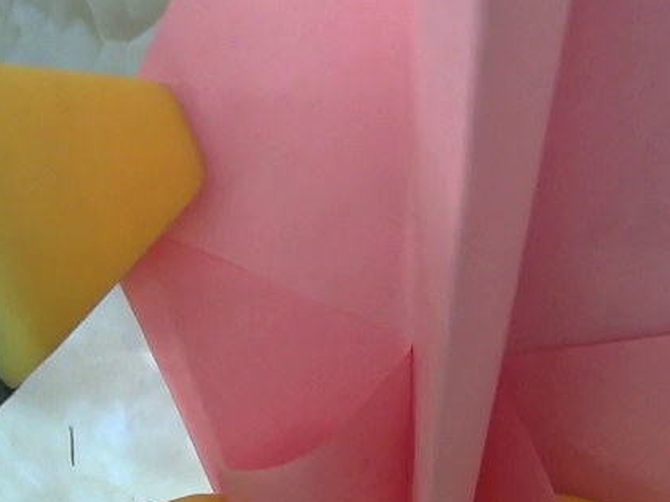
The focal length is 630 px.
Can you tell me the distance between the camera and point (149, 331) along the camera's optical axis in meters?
0.130

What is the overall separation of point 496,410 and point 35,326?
61 mm

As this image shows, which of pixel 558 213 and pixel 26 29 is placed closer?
pixel 558 213

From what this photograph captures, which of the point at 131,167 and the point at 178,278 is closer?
the point at 131,167

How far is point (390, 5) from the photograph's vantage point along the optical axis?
0.095 metres

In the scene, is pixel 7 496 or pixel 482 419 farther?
pixel 7 496

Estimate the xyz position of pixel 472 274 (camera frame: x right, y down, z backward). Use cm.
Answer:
(1.8, 0.3, -8.0)

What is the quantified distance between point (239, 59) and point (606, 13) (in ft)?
0.197

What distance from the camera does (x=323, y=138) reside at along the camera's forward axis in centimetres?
10.4

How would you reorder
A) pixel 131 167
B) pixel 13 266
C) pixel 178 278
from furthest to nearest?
pixel 178 278
pixel 131 167
pixel 13 266

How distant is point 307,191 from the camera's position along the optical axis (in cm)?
10.7

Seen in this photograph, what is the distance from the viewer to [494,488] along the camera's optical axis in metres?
0.085

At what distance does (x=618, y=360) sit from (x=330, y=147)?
0.179ft

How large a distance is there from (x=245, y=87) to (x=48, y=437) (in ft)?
0.326

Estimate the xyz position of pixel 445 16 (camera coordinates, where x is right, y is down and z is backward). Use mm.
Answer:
(15, -32, -86)

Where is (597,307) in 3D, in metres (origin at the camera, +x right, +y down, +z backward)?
(0.036, 0.008, -0.084)

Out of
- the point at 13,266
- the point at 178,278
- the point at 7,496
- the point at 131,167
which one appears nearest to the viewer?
the point at 13,266

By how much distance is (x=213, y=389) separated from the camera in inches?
4.80

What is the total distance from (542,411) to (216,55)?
81 mm

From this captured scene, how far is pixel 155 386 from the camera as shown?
0.130 metres

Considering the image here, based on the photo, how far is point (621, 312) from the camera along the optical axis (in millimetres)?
82

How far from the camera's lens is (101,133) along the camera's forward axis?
88mm

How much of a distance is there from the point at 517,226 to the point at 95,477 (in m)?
0.115
